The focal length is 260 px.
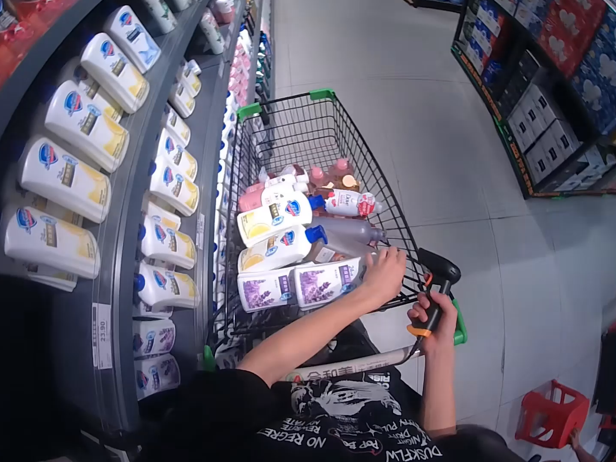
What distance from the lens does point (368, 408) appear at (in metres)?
0.30

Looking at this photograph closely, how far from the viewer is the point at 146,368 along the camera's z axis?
461 millimetres

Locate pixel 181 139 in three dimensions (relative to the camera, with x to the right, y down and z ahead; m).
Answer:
(-0.401, -0.296, 0.741)

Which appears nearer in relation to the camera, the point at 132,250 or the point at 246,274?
the point at 132,250

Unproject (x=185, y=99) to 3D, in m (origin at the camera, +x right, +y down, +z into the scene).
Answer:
(-0.423, -0.464, 0.770)

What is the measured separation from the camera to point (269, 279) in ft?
2.02

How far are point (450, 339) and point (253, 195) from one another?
0.64 metres

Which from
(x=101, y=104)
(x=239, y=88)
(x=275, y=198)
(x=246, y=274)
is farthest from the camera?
(x=239, y=88)

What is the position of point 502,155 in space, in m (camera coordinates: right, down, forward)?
(1.399, -0.529, 1.446)

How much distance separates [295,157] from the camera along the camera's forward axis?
3.541ft

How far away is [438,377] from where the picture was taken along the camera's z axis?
1.185ft

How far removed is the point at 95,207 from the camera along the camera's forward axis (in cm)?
32.1

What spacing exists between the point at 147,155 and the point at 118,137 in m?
0.07

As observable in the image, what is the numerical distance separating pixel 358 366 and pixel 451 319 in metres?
0.18

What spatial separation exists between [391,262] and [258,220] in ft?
1.23

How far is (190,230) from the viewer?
697 millimetres

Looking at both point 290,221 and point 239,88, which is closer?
point 290,221

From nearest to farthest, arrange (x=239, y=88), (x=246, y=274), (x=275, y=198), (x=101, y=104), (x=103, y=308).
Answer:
(x=103, y=308) < (x=101, y=104) < (x=246, y=274) < (x=275, y=198) < (x=239, y=88)

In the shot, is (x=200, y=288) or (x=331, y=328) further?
(x=200, y=288)

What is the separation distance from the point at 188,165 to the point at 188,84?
13.99 inches

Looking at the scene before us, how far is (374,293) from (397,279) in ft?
0.18

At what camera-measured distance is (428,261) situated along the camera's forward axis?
466 mm

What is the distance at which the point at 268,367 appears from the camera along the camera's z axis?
0.33m
